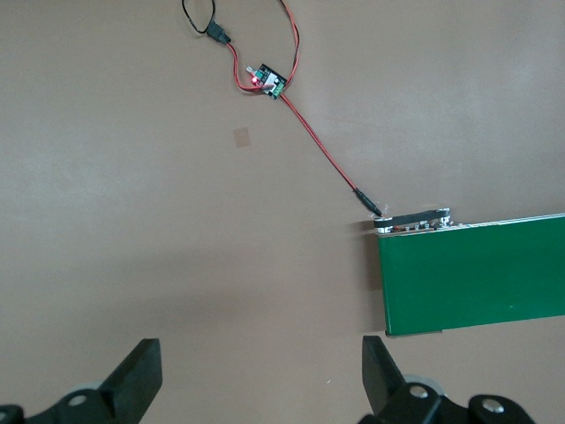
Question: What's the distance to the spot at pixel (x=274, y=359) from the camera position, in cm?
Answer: 58.3 cm

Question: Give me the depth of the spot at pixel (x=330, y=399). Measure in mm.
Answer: 588 mm

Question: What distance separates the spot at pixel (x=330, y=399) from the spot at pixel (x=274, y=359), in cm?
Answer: 12.1 cm

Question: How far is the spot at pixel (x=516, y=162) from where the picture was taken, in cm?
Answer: 54.9 cm

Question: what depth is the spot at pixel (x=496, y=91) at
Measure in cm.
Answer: 54.0 cm

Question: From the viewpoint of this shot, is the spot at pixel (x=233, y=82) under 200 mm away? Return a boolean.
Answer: false

